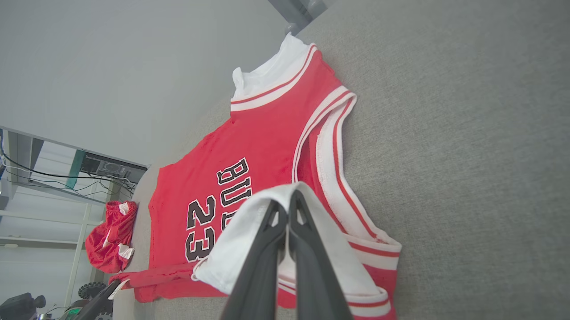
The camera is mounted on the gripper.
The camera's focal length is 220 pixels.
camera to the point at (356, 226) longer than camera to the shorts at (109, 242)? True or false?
false
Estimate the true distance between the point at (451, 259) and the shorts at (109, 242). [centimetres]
64.5 centimetres
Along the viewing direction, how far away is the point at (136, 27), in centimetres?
51.4 centimetres
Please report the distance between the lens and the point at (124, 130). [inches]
33.0 inches
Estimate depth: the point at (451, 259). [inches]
4.8 inches
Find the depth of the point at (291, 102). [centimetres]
23.4 centimetres
